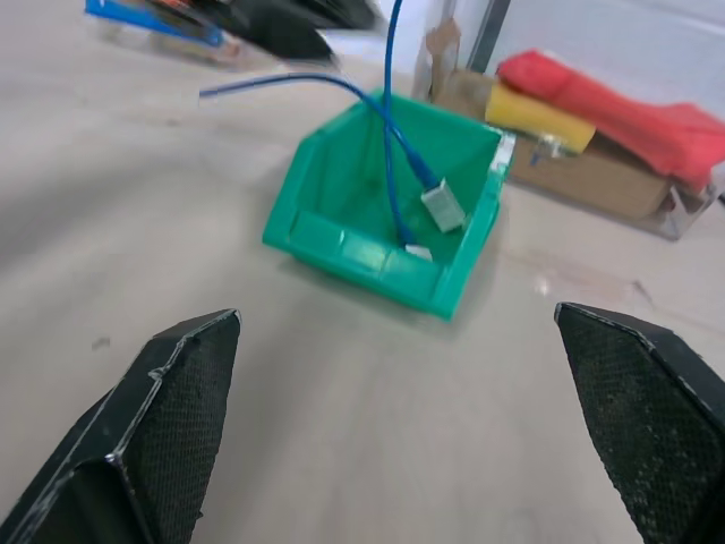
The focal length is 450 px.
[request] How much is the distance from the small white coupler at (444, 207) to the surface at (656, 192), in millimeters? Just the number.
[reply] 235
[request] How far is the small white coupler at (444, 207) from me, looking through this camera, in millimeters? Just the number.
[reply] 323
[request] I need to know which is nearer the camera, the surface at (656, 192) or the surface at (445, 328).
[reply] surface at (445, 328)
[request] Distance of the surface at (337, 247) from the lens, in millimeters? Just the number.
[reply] 260
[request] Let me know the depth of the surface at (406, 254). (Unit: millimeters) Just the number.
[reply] 254
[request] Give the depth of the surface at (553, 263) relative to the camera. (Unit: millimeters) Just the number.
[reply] 353
